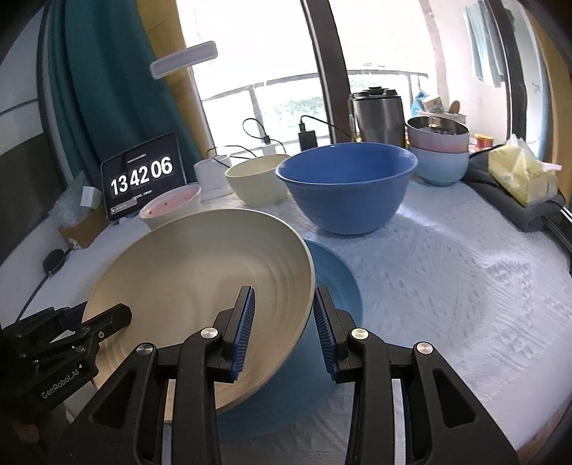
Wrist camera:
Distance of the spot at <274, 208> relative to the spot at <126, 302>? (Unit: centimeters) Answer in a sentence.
The spot at <274, 208> lies at a distance from the spot at <126, 302> of about 25.7 cm.
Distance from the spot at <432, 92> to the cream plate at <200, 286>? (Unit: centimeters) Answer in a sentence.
The segment joining the cream plate at <200, 286> and the spot at <432, 92> has a length of 243.2 cm.
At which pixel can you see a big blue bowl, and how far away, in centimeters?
<345, 186>, 17.6 cm
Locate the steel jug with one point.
<379, 114>
